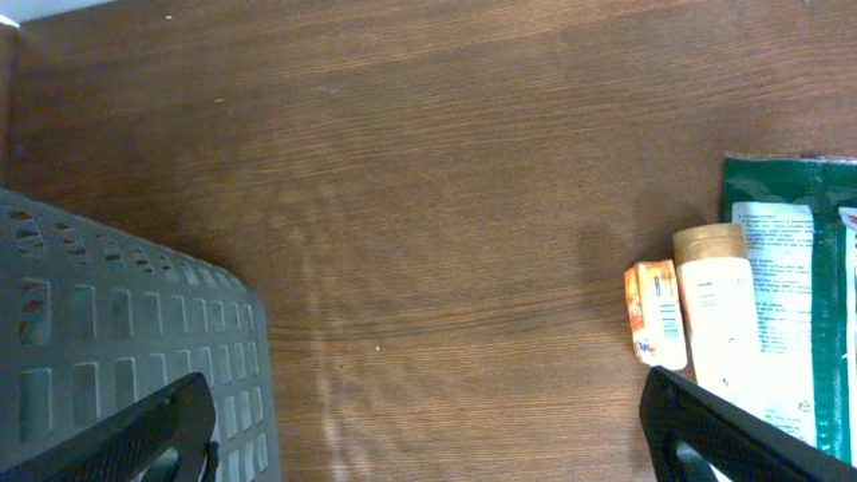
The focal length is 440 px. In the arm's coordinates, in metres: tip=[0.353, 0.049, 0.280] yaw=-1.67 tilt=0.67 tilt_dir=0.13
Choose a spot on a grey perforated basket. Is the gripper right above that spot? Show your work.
Grey perforated basket: at (126, 315)
Where the gripper would land: (487, 344)
Error right in the picture ≈ -0.175 m
Error up in the picture ≈ 0.019 m
Picture right, in the arm's axes = (cos(yaw), sin(yaw)) = (cos(-1.67), sin(-1.67)) = (-0.099, -0.995)
Picture up, in the arm's axes = (-sin(yaw), cos(yaw)) = (0.995, -0.099)
Move = error right * picture right + error up * picture up = -0.175 * (-0.099, -0.995) + 0.019 * (0.995, -0.099) = (0.036, 0.172) m
Target = tip + move = (0.353, 0.049) + (0.036, 0.172) = (0.389, 0.221) m
Length of the move = sqrt(0.036^2 + 0.172^2) = 0.176 m
Lined up (within 0.02 m)? 0.176 >= 0.02, so no
